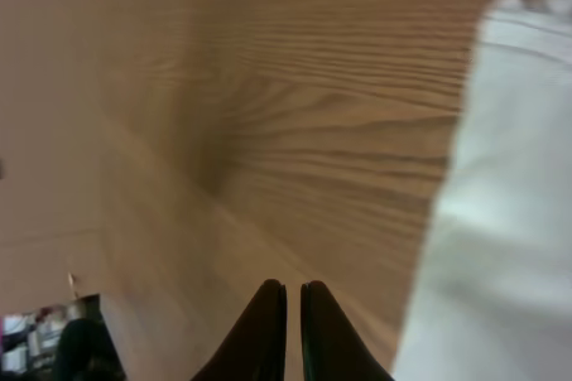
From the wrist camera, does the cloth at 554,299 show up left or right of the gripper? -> right
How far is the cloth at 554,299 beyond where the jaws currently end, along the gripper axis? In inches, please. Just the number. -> 1.8
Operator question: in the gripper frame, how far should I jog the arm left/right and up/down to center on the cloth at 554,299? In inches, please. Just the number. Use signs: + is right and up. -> [3.9, -1.7]
